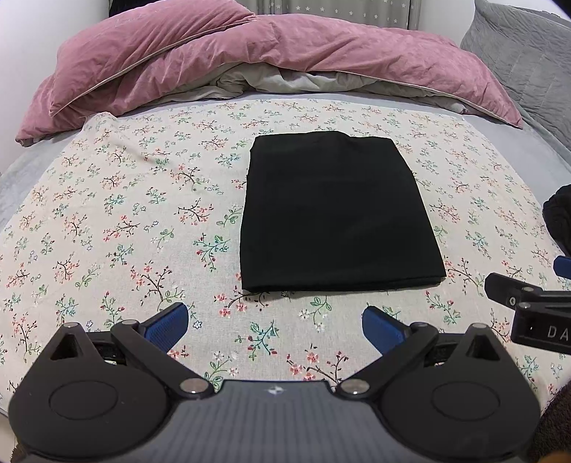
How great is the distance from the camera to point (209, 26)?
58.1 centimetres

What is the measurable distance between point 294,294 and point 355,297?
64 millimetres

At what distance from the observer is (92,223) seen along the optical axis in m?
0.35

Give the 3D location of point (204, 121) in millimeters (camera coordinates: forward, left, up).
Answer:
(565, 179, 250)

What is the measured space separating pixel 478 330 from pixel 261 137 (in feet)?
1.50

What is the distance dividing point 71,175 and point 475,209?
786 millimetres

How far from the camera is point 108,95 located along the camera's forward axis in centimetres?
60.9

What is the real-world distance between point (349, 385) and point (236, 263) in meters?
0.26

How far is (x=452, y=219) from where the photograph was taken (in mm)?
363

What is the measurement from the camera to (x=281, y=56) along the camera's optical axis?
611mm

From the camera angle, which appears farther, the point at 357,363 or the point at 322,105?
the point at 322,105

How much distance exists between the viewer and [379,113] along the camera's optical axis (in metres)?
0.61

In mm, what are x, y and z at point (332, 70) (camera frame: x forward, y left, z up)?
(635, -128, 434)

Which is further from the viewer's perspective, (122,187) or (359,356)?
(122,187)

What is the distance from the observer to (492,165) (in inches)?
19.10

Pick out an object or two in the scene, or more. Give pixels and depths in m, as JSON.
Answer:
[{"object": "black pants", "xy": [335, 213], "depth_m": 0.339}, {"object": "floral sheet", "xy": [119, 221], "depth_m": 0.353}, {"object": "pink duvet", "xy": [269, 56], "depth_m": 0.605}]

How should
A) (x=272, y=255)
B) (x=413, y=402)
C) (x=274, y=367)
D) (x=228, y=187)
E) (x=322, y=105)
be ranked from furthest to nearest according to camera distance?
(x=322, y=105) > (x=228, y=187) > (x=272, y=255) > (x=274, y=367) > (x=413, y=402)

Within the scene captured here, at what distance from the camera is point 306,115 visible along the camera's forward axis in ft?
1.90
